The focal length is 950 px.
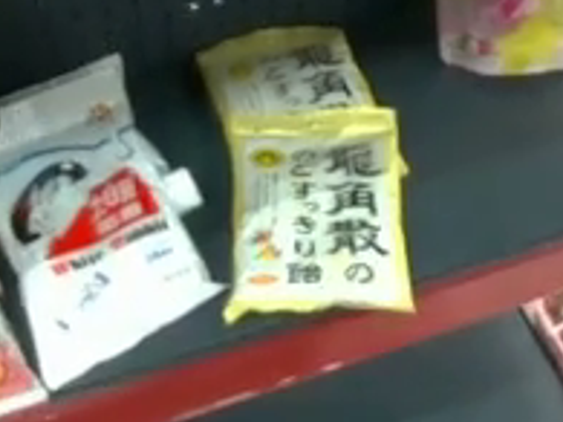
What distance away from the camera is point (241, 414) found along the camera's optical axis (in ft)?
3.38

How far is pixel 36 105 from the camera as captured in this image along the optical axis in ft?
2.33

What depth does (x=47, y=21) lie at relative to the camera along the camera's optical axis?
0.75 metres

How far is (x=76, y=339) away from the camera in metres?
0.64

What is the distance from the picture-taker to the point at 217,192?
2.383 feet

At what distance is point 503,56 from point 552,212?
0.15 m

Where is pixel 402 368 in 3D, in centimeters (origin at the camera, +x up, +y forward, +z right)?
(-17.4, 106.2, 13.5)

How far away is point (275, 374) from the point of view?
67.1cm

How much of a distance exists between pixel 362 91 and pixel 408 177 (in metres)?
0.09

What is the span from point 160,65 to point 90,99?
0.358 ft

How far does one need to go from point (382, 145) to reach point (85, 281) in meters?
0.25

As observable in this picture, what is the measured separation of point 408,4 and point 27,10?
34.1cm

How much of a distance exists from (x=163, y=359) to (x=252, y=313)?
0.07 m

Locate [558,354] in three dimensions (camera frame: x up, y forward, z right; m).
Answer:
(-0.157, 1.051, 0.306)

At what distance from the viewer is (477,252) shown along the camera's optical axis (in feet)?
2.30

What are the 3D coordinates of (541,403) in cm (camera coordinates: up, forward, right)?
(-20.7, 103.7, 28.2)

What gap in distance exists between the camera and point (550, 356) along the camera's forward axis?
1064mm

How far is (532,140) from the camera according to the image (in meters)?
0.77
